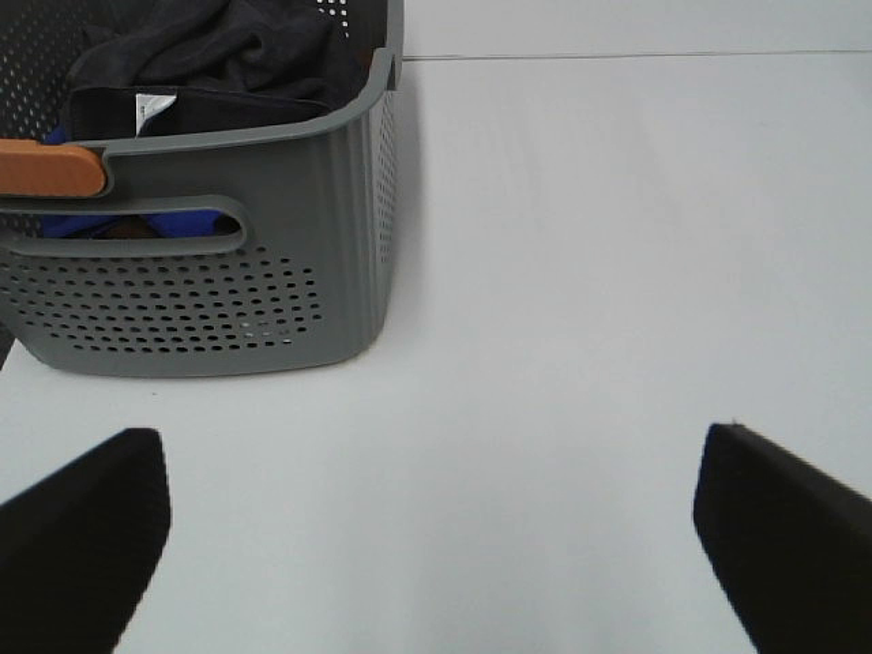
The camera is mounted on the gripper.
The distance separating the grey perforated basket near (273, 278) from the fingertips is 26.2cm.
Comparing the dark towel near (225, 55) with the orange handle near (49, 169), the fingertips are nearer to the orange handle.
